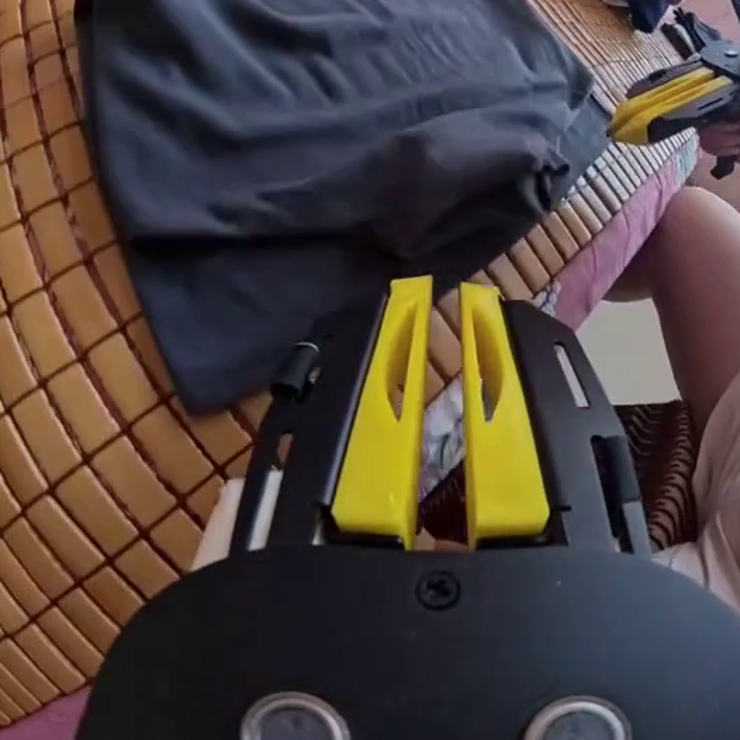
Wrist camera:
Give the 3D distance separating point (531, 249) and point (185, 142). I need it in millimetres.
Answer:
About 212 mm.
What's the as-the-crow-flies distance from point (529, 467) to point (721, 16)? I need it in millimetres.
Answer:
About 1868 mm.
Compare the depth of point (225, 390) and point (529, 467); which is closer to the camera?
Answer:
Point (529, 467).
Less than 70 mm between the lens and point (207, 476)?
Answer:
No.
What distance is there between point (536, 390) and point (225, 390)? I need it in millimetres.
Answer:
About 129 mm.
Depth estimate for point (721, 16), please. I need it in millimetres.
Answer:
About 644 mm.
